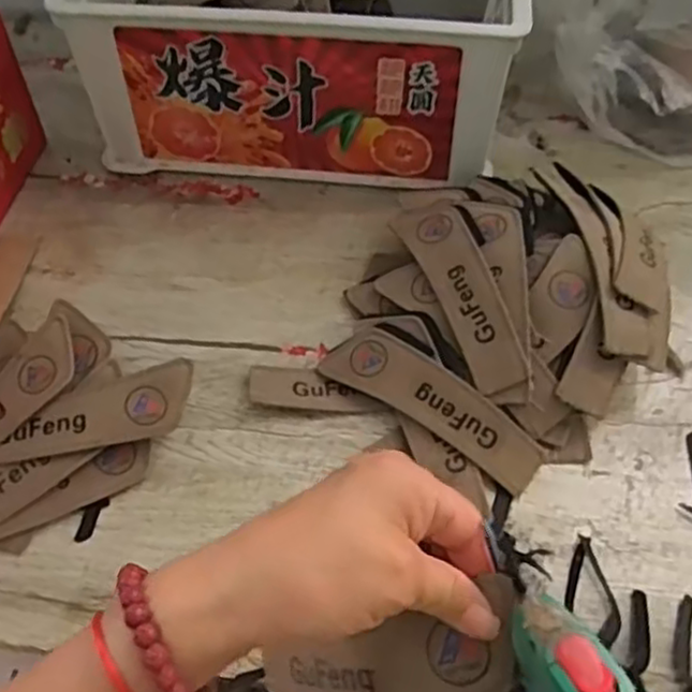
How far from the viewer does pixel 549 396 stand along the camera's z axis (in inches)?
19.07

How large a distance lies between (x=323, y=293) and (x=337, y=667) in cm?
29.5

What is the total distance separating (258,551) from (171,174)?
457 mm

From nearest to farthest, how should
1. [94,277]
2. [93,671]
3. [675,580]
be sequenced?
[93,671]
[675,580]
[94,277]

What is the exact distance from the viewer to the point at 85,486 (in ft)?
1.521

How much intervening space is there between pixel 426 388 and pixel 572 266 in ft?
0.419

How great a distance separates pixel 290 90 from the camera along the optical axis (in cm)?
56.4

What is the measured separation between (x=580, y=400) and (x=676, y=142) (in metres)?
0.282

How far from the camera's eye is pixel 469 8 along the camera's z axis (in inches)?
27.32

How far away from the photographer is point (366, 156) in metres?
0.609

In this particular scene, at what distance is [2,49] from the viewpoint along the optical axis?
0.563 metres

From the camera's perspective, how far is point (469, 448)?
47.6 centimetres

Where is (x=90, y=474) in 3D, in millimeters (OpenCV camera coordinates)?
(-161, 81, 466)

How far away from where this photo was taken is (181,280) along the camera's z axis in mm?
580

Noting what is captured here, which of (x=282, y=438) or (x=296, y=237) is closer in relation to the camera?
(x=282, y=438)

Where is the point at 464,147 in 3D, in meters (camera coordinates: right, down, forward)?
(0.094, -0.158, 0.597)

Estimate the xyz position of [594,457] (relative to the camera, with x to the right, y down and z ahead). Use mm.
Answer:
(159, 71, 490)

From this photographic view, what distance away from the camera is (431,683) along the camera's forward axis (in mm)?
308

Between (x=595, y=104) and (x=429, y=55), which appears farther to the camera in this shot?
(x=595, y=104)

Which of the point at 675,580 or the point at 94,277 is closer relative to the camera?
the point at 675,580

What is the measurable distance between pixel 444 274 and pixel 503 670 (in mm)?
279

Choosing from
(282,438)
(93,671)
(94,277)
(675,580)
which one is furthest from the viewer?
(94,277)

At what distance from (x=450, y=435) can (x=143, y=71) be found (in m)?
0.360
